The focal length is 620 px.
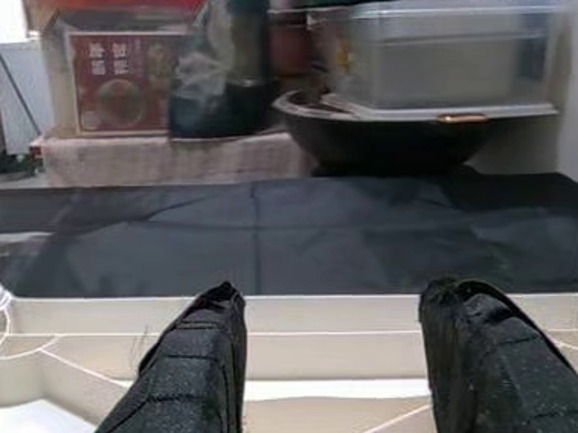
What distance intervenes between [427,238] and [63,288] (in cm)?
37.1

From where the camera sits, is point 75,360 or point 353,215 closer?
point 75,360

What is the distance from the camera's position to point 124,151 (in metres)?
1.190

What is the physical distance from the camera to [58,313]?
0.458m

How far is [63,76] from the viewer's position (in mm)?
1186

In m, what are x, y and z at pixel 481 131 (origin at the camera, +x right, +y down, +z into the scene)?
(0.270, -0.119, 0.883)

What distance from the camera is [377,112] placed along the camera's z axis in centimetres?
86.3

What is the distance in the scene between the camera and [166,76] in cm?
119.2

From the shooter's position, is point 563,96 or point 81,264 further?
point 563,96

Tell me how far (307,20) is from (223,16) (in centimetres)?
18.6

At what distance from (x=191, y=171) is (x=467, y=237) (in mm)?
673

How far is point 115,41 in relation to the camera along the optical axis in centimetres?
115.5

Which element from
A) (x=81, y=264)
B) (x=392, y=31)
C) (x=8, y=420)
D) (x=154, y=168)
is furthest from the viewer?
(x=154, y=168)

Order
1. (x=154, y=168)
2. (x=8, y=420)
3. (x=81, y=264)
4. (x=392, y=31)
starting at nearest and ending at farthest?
(x=8, y=420)
(x=81, y=264)
(x=392, y=31)
(x=154, y=168)

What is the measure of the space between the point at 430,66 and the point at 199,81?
498mm

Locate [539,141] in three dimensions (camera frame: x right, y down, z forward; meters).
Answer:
(0.366, -0.111, 0.921)

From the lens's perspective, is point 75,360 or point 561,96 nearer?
point 75,360

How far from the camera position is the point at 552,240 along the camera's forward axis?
0.661 m

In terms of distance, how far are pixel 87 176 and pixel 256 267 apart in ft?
2.273

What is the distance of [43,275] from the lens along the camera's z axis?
58.1cm

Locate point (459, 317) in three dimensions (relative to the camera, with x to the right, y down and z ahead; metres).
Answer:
(0.024, 0.014, 0.088)

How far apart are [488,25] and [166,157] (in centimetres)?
63.4

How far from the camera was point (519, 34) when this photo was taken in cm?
85.3
